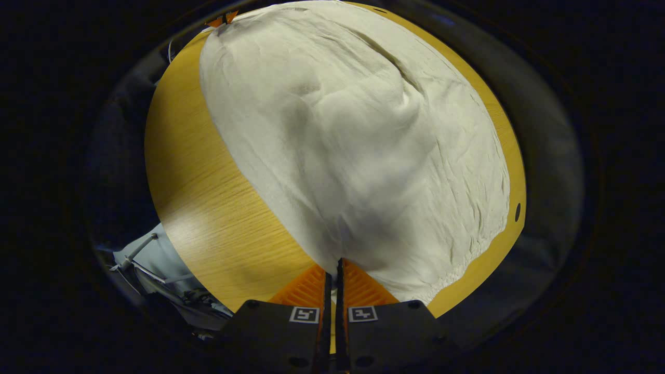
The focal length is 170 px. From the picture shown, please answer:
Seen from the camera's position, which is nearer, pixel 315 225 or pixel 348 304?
pixel 348 304

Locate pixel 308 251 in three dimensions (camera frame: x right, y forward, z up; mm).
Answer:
(-22, 134, -59)

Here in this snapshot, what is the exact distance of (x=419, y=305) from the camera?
0.195 feet

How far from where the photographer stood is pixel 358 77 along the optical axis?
0.12 metres

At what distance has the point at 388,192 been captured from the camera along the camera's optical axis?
133 millimetres

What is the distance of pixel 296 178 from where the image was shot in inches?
5.04

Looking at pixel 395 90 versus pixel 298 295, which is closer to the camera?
pixel 298 295

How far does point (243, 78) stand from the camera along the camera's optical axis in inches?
4.46

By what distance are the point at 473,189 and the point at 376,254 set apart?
14.2cm

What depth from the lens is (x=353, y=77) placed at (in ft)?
0.40

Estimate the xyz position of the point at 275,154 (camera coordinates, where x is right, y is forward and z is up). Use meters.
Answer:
(-0.046, 0.124, 0.034)

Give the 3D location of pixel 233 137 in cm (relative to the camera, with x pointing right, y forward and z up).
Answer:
(-8.8, 12.0, 5.4)

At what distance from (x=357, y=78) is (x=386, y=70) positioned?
0.130 ft

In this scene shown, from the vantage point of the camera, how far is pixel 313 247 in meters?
0.13

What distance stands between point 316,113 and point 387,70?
99mm

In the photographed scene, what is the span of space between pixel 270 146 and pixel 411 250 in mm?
168

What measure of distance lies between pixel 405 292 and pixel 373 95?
0.24 m

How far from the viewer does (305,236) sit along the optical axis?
0.434 ft

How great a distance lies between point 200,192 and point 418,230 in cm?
21.8

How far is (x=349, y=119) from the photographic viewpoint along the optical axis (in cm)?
12.4
